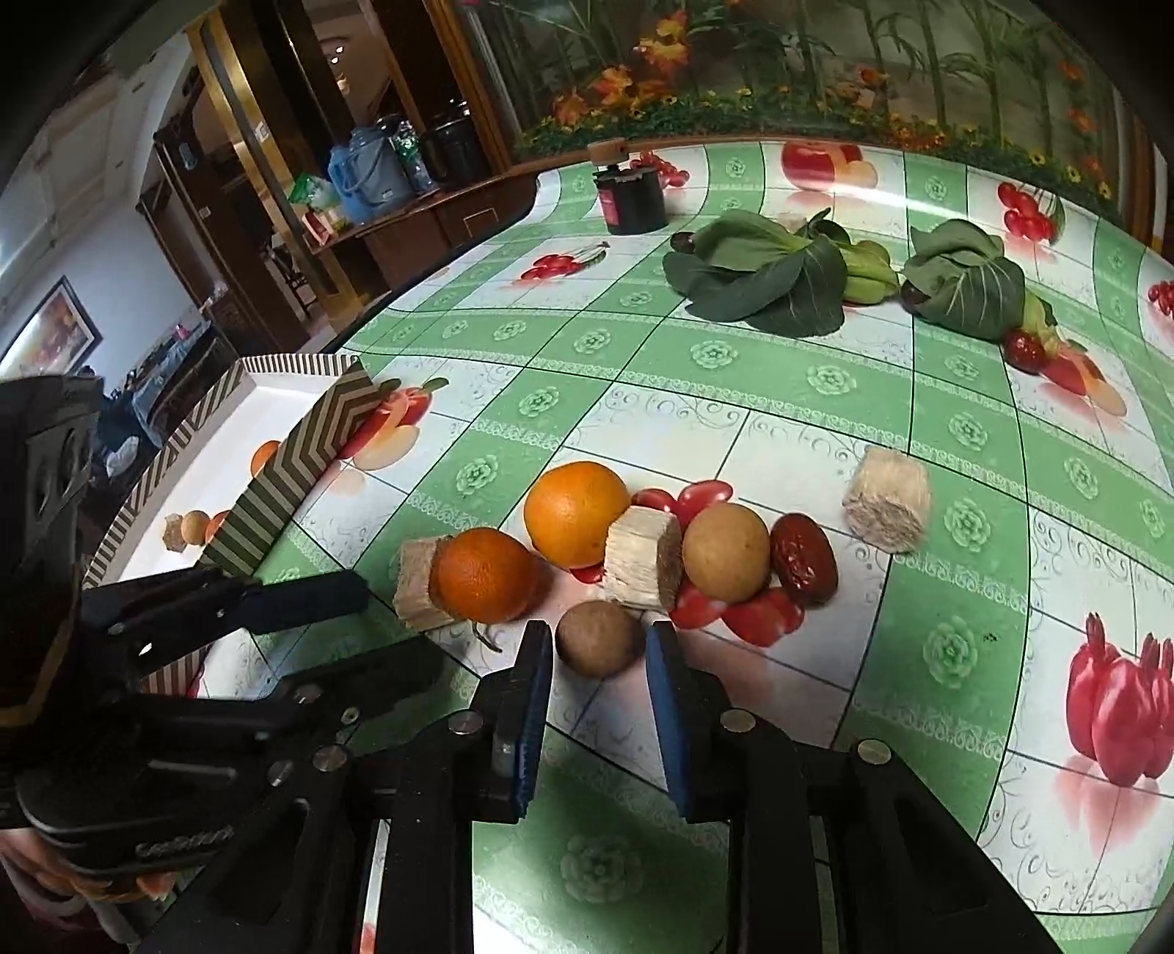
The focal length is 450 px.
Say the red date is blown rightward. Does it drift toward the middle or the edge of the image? the edge
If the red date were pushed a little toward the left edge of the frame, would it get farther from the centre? no
